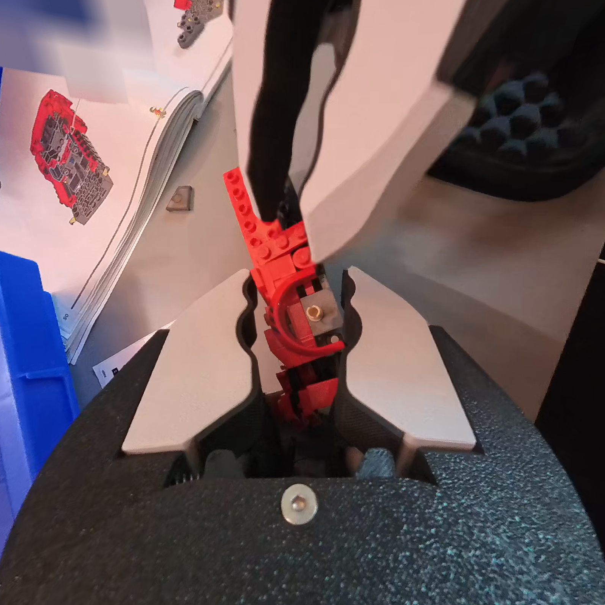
Q: Measure the straight-line distance from pixel (x=343, y=33) to pixel (x=324, y=176).
(A) 56 millimeters
(B) 120 millimeters
A: (A) 56 millimeters
Q: Okay, pixel (x=572, y=307) versus pixel (x=131, y=455): which one's closer to the camera?
(A) pixel (x=572, y=307)
(B) pixel (x=131, y=455)
A: (B) pixel (x=131, y=455)
Q: I'd like the distance from the camera to pixel (x=324, y=176).
(A) 35 millimeters
(B) 17 millimeters
(C) 72 millimeters
(D) 149 millimeters
A: (C) 72 millimeters
